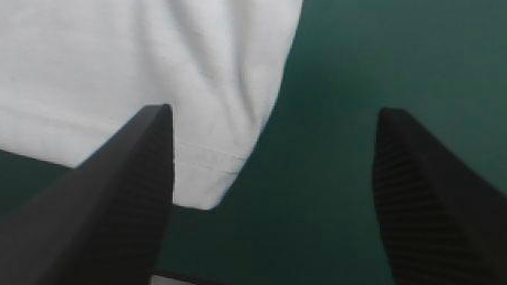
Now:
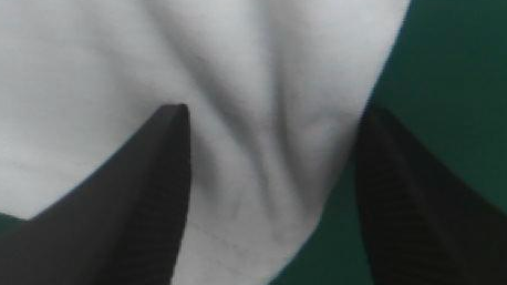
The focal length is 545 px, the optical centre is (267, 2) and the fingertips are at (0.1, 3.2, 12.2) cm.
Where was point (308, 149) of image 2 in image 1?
[254, 81]
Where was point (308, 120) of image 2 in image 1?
[255, 64]
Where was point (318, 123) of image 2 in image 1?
[260, 65]
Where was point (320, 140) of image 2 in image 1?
[261, 75]
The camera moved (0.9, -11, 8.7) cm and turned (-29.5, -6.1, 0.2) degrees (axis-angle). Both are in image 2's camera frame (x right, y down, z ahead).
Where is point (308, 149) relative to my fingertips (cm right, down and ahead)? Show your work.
Same point in image 1: (254, 81)
Lens distortion: small
Corrected for the turn = (254, 81) rotated by (29.5, 6.1, -0.2) degrees = (314, -211)
Disparity in y = -211 - 149 = -360 px
Pixels from centre = -211 - 2 = -213 px
Depth = (focal length · move down - pixels from centre · move ahead) / disparity = (545 · (-11) - (-213) · 8.7) / (-360) = (-5995 - (-1853.1)) / (-360) = -4141.9 / (-360) = 11.5 cm
Right of the camera = (x - centre x) · depth / focal length = (308 - 267) · 11.5 / 545 = 0.9 cm
Down from the camera = (y - centre y) · depth / focal length = (149 - 2) · 11.5 / 545 = 3.1 cm
From the fingertips = (right, down, depth) - fingertips = (0.9, 3.1, 11.5) - (0.1, 3.2, 12.2) = (0.8, -0.1, -0.7) cm
Between the fingers? yes
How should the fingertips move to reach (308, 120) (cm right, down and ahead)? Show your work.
Same point in image 1: (255, 64)
Lens distortion: small
Corrected for the turn = (255, 64) rotated by (29.5, 6.1, -0.2) degrees = (316, -230)
Disparity in y = -230 - 120 = -350 px
Pixels from centre = -230 - 2 = -232 px
Depth = (focal length · move down - pixels from centre · move ahead) / disparity = (545 · (-11) - (-232) · 8.7) / (-350) = (-5995 - (-2018.4)) / (-350) = -3976.6 / (-350) = 11.4 cm
Right of the camera = (x - centre x) · depth / focal length = (308 - 267) · 11.4 / 545 = 0.9 cm
Down from the camera = (y - centre y) · depth / focal length = (120 - 2) · 11.4 / 545 = 2.5 cm
From the fingertips = (right, down, depth) - fingertips = (0.9, 2.5, 11.4) - (0.1, 3.2, 12.2) = (0.8, -0.7, -0.8) cm
Between the fingers? maybe
